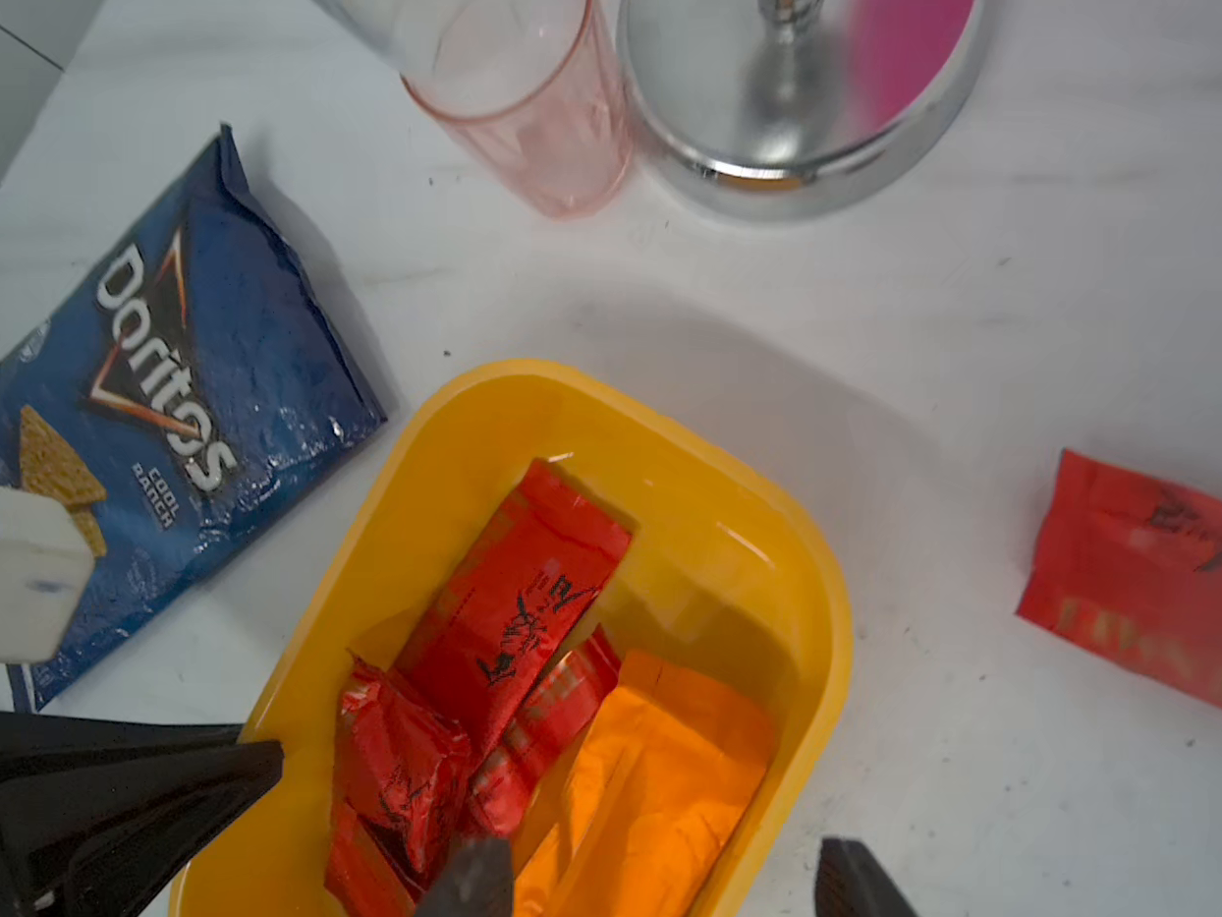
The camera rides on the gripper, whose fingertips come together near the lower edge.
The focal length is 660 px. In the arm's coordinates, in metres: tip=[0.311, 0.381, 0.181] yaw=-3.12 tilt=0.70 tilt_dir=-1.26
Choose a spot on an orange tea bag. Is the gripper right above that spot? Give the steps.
Orange tea bag: pixel (679, 740)
Going straight down, the gripper lands at: (762, 748)
Gap right in the image: about -0.025 m
Gap up in the image: about 0.003 m
Image right, in the arm's axes = (cos(yaw), sin(yaw)) = (cos(-3.12), sin(-3.12)) = (-1.000, -0.022)
Image up, in the arm's axes = (-sin(yaw), cos(yaw)) = (0.022, -1.000)
Move = gap right * image right + gap up * image up = -0.025 * (-1.000, -0.022) + 0.003 * (0.022, -1.000) = (0.025, -0.002) m
Target = tip + move = (0.311, 0.381) + (0.025, -0.002) = (0.336, 0.379) m
Distance to move = sqrt(0.025^2 + (-0.002)^2) = 0.025 m
Lined up (within 0.02 m)? 0.025 >= 0.02, so no
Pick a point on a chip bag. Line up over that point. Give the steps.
Chip bag: pixel (181, 400)
Going straight down, the gripper lands at: (762, 748)
Gap right in the image: about -0.268 m
Gap up in the image: about 0.133 m
Image right, in the arm's axes = (cos(yaw), sin(yaw)) = (cos(-3.12), sin(-3.12)) = (-1.000, -0.022)
Image up, in the arm's axes = (-sin(yaw), cos(yaw)) = (0.022, -1.000)
Move = gap right * image right + gap up * image up = -0.268 * (-1.000, -0.022) + 0.133 * (0.022, -1.000) = (0.271, -0.127) m
Target = tip + move = (0.311, 0.381) + (0.271, -0.127) = (0.582, 0.254) m
Distance to move = sqrt(0.271^2 + (-0.127)^2) = 0.299 m
Already lined up (within 0.02 m)? 0.299 >= 0.02, so no
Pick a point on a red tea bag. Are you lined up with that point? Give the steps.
Red tea bag: pixel (554, 716)
Going straight down, the gripper lands at: (762, 748)
Gap right in the image: about -0.079 m
Gap up in the image: about 0.006 m
Image right, in the arm's axes = (cos(yaw), sin(yaw)) = (cos(-3.12), sin(-3.12)) = (-1.000, -0.022)
Image up, in the arm's axes = (-sin(yaw), cos(yaw)) = (0.022, -1.000)
Move = gap right * image right + gap up * image up = -0.079 * (-1.000, -0.022) + 0.006 * (0.022, -1.000) = (0.079, -0.004) m
Target = tip + move = (0.311, 0.381) + (0.079, -0.004) = (0.390, 0.377) m
Distance to move = sqrt(0.079^2 + (-0.004)^2) = 0.079 m
Lined up (within 0.02 m)? 0.079 >= 0.02, so no
